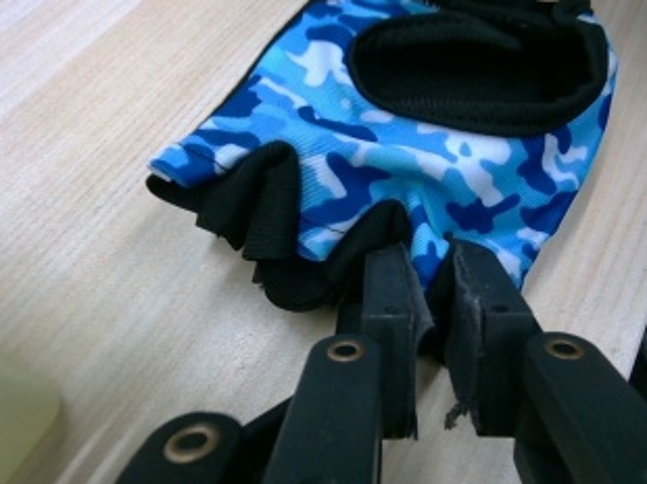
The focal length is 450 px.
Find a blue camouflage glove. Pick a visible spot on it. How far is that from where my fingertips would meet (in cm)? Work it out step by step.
Where the fingertips would meet: at (429, 276), depth ~ 11.4 cm
Blue camouflage glove: at (408, 126), depth ~ 8.8 cm
Forward = object depth - fingertip depth = 8.8 - 11.4 = -2.6 cm
Right of the fingertips ~ -0.6 cm
Down from the fingertips ~ -3.1 cm
Distance = sqrt(forward**2 + right**2 + down**2) = sqrt((-2.6)**2 + (-0.6)**2 + (-3.1)**2) = 4.1 cm
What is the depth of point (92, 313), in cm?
11.4
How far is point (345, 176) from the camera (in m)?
0.090
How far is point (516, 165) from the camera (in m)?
0.104
